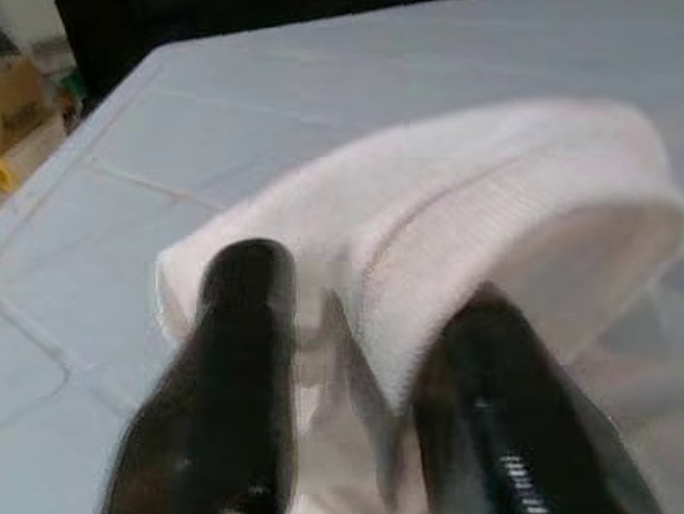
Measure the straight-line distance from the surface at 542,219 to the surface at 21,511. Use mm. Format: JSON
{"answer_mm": 164}

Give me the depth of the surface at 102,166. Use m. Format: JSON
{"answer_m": 0.404}

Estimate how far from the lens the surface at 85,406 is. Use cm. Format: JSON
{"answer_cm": 20.9}

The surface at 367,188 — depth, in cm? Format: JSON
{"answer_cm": 12.0}

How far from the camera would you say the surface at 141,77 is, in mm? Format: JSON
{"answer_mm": 593}

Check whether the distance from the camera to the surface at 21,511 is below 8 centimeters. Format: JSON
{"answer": false}

